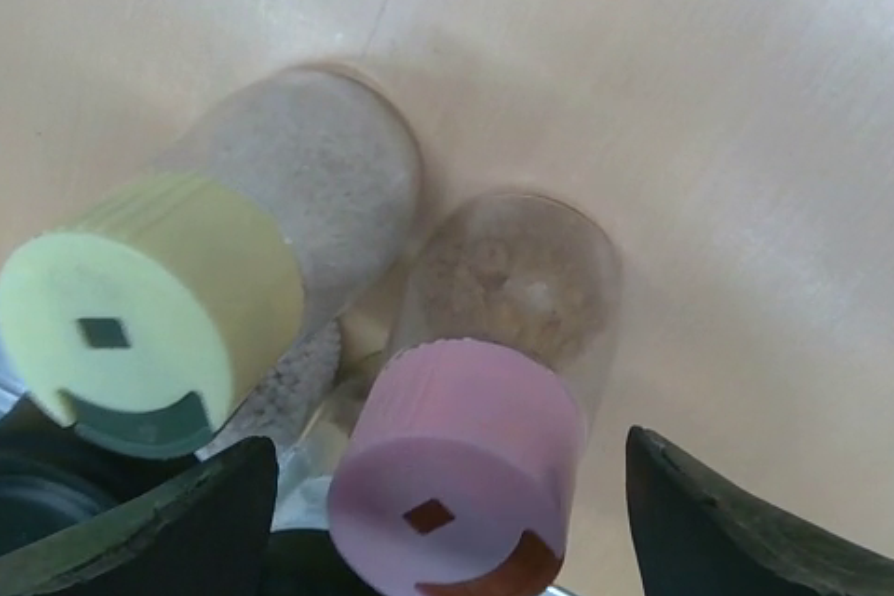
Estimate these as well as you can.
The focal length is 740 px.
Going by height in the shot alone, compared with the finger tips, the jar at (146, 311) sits higher.
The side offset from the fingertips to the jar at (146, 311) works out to 2.0in left.
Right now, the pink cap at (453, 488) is 0.7in from the gripper tips.
